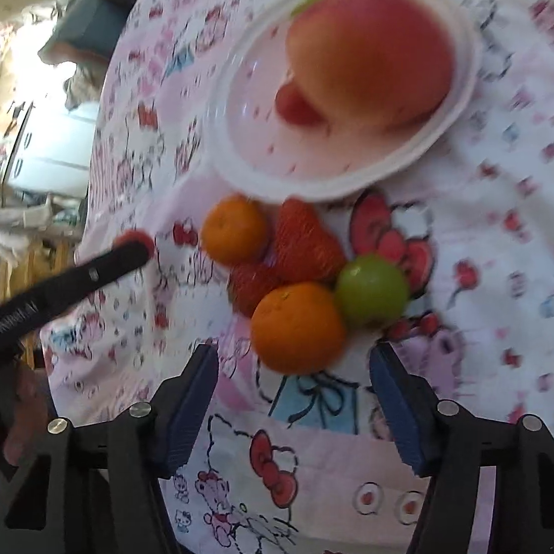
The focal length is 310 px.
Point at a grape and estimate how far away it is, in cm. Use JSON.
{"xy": [373, 289], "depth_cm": 11.8}
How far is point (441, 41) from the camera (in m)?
0.098
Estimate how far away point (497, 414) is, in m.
0.093
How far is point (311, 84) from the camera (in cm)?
12.2
